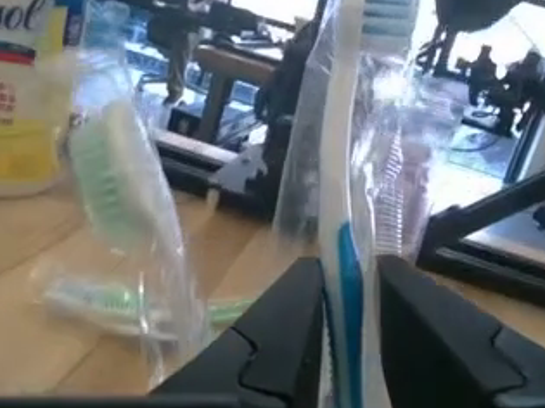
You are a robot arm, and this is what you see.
3D dist point (18, 256) to point (45, 11) (cm) = 16.9
point (397, 337) depth from viewpoint (cm) = 8.9
point (179, 199) to point (397, 337) dist (cm) = 44.5
point (179, 199) depth from viewpoint (cm) = 52.1
farther of point (71, 306) and point (45, 11) = point (45, 11)
far object point (18, 256) vs point (101, 405) = point (18, 256)
point (215, 106) to point (71, 306) straight line (cm) = 163.9
point (215, 106) depth from viewpoint (cm) = 190.2
